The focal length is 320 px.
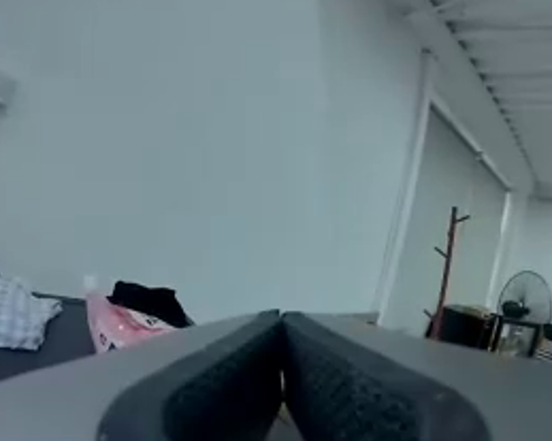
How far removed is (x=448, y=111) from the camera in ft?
8.03

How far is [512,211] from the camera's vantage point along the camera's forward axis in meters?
4.79

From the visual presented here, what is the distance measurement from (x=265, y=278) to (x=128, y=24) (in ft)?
3.76

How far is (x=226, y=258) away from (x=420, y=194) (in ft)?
5.91

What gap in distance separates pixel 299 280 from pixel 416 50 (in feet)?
5.63

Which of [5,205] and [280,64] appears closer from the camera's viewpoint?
[5,205]

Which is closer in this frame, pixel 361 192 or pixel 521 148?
pixel 361 192

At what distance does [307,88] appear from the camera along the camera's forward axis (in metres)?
1.37

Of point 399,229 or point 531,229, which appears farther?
point 531,229

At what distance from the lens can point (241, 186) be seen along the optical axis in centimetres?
127.1

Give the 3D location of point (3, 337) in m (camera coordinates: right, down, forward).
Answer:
(-0.388, 0.188, 0.390)

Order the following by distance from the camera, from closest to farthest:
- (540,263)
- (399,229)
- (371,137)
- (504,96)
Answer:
(371,137) → (399,229) → (504,96) → (540,263)

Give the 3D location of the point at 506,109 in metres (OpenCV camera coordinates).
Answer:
(2.558, -1.118, 2.943)

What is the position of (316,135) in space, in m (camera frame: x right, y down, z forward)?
(0.192, -0.398, 1.465)

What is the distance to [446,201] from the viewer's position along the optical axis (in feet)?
9.36

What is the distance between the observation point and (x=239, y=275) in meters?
1.36

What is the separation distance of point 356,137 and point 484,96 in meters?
2.07

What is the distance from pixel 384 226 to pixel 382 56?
106.4 cm

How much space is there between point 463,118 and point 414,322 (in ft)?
6.53

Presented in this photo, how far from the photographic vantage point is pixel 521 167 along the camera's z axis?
13.542 feet

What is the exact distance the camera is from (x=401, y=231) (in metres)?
2.12

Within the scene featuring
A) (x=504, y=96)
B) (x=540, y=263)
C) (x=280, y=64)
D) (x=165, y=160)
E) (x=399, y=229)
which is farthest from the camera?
(x=540, y=263)

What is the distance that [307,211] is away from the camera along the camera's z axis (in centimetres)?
154.1
